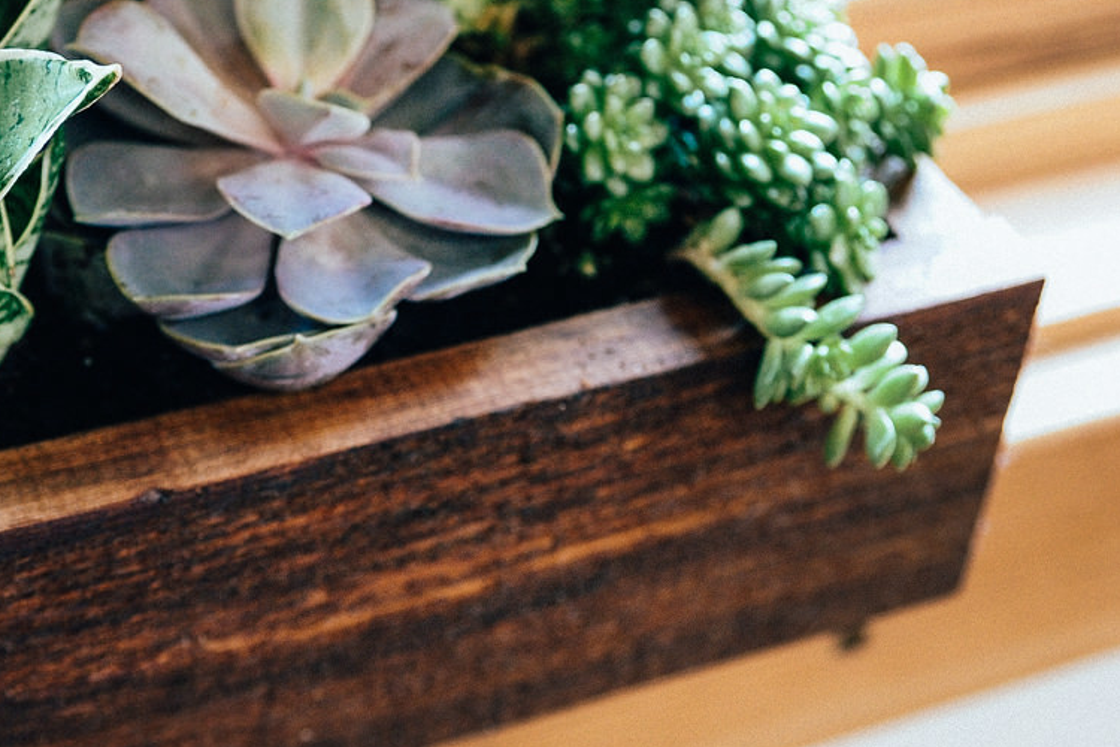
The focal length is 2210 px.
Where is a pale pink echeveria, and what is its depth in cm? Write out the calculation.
Position in the image: (299, 157)
Edge pixels: (64, 44), (557, 215)
Span in pixels = √((557 − 64)² + (215 − 44)²) = 522 px
True span ≈ 9.1 cm
Distance = focal length × true span ÷ span in pixels = 2210 × 9.1 ÷ 522 = 38.5 cm
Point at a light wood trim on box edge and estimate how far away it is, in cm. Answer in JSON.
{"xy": [75, 463], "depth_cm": 36.2}
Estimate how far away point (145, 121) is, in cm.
39.2
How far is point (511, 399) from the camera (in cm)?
37.6
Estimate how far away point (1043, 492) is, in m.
0.555
